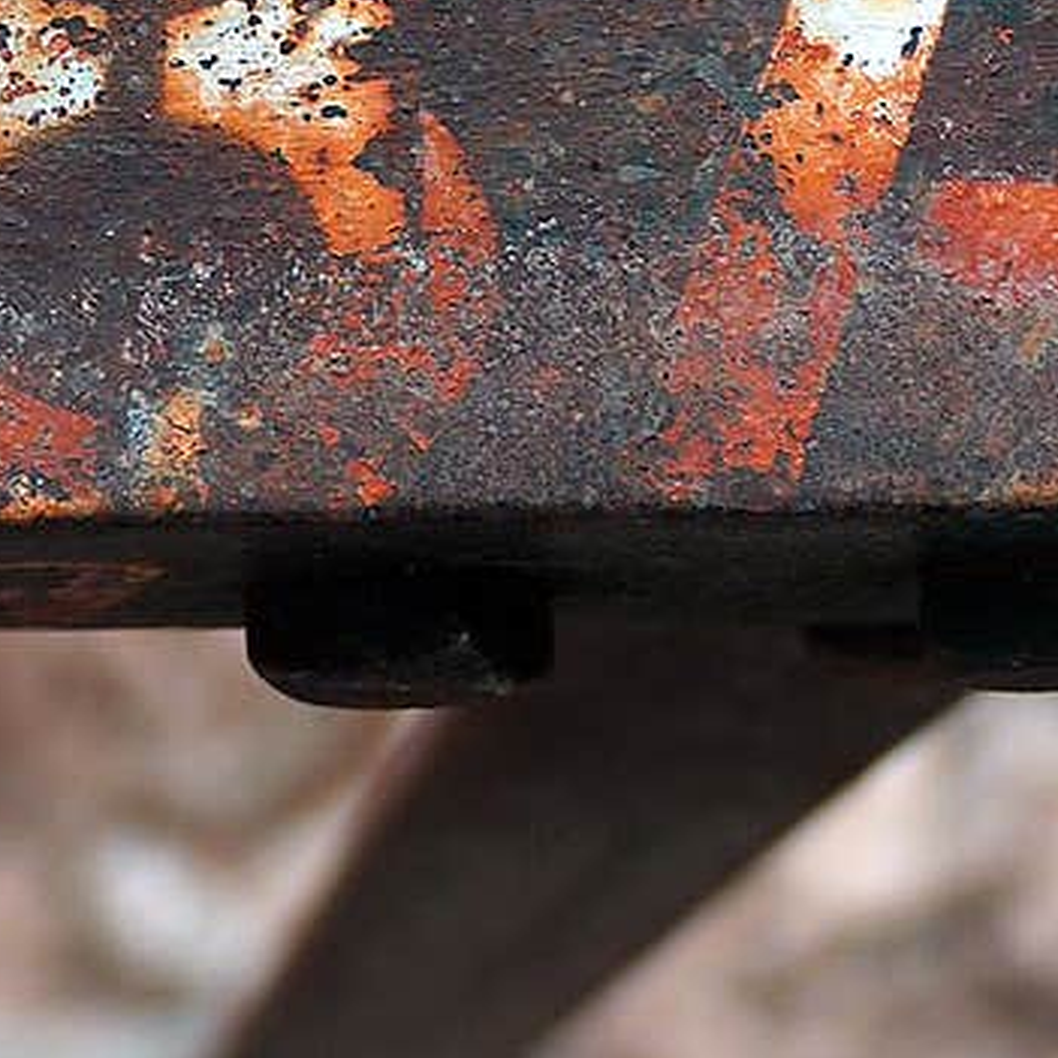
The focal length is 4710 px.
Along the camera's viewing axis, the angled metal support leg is 41.4 cm out.
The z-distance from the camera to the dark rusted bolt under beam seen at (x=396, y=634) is 28.7 cm.
